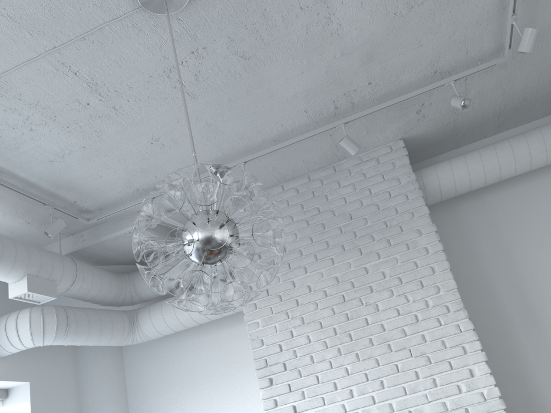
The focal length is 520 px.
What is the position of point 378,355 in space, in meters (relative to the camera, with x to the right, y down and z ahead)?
(0.75, 1.09, 3.80)

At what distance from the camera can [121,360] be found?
512 centimetres

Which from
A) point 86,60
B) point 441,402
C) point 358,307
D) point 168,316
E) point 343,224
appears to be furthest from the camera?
point 168,316

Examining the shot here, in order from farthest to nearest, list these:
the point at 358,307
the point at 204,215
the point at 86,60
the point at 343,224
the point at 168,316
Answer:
the point at 168,316, the point at 343,224, the point at 358,307, the point at 86,60, the point at 204,215

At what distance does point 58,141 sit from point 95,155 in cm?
28

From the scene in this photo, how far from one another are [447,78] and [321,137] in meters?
1.00

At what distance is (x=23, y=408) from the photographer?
4.31 m

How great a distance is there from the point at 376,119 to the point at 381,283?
124 centimetres

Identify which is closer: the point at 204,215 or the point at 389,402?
the point at 204,215

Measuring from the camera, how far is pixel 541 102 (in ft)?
14.0

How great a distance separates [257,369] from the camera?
407 centimetres

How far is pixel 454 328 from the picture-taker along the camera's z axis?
3.68m

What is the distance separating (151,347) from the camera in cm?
509

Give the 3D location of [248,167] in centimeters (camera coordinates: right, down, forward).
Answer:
(-21, -31, 415)

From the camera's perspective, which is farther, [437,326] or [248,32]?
[437,326]

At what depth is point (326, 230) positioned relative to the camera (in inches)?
168

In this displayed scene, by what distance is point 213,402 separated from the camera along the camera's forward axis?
185 inches

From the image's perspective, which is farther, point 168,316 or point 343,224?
point 168,316

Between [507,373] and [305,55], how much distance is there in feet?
9.38

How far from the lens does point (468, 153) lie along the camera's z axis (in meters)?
4.22

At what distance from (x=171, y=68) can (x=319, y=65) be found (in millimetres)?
899

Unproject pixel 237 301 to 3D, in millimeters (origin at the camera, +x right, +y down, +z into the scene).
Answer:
(-144, 356, 1967)

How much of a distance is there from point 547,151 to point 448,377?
6.19 feet
